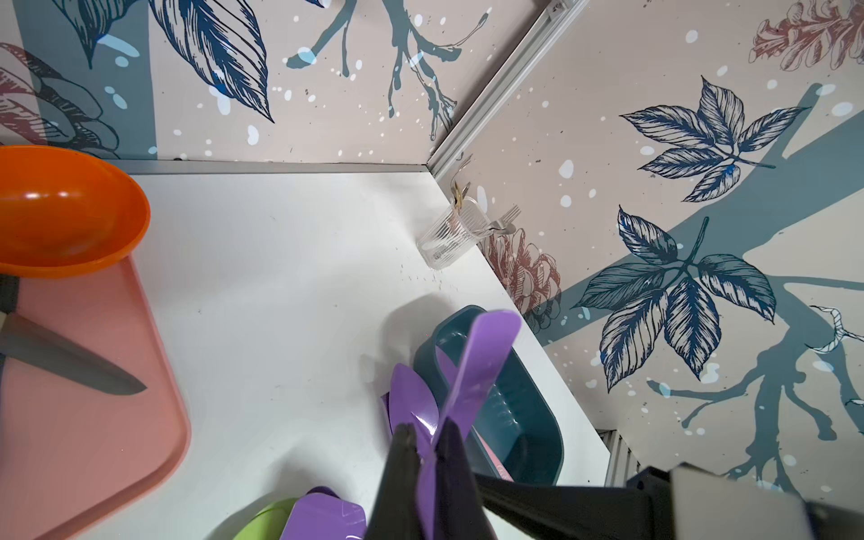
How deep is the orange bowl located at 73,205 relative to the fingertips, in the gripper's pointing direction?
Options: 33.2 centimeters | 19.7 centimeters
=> 19.7 centimeters
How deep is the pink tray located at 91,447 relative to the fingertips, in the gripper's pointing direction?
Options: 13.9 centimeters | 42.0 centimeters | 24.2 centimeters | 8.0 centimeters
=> 8.0 centimeters
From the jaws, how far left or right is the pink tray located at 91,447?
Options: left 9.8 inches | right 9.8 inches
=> left 9.8 inches
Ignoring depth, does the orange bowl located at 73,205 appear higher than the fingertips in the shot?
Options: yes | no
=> yes
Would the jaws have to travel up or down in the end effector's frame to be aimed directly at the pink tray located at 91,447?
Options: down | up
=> down
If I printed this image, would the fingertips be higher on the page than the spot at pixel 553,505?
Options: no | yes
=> yes
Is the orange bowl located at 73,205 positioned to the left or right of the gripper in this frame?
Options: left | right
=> left
